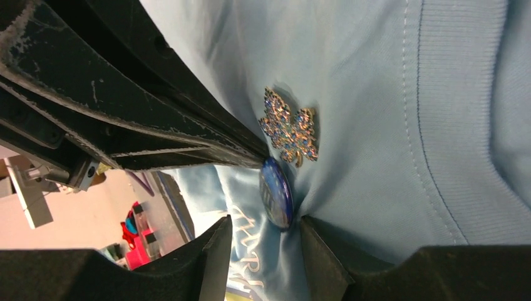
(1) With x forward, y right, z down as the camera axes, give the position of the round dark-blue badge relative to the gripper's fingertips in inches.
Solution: [-0.3, 0.2, -0.7]
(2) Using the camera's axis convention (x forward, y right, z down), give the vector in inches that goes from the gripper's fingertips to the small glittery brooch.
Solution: [-0.9, 0.4, -1.8]
